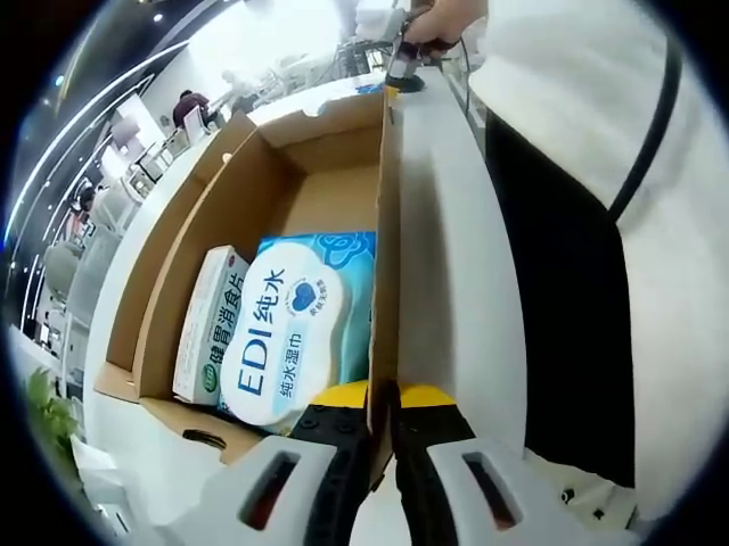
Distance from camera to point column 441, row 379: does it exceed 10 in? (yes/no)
No.
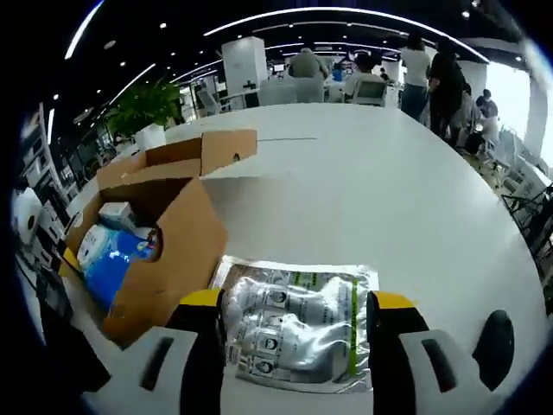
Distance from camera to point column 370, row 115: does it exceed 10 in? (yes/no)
Yes.
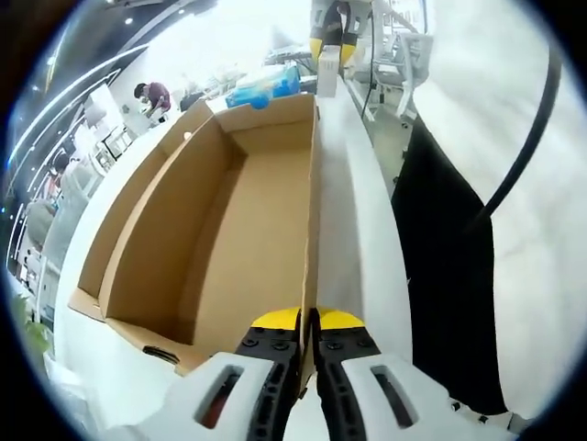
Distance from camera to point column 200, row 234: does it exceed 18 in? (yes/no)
No.
